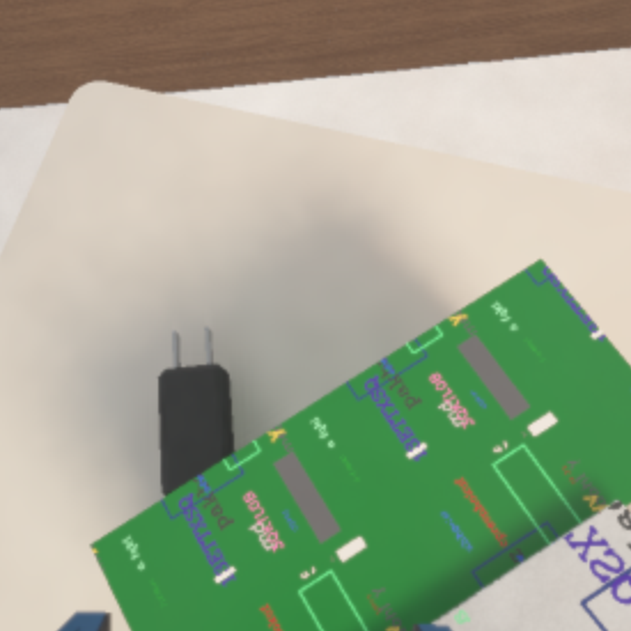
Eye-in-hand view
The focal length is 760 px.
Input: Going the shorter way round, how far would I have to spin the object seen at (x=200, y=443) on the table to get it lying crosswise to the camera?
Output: 84 degrees
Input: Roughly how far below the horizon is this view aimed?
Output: 73 degrees
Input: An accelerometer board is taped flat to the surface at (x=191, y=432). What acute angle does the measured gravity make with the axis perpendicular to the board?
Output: 0 degrees
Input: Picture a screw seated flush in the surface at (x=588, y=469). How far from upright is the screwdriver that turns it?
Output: 0 degrees
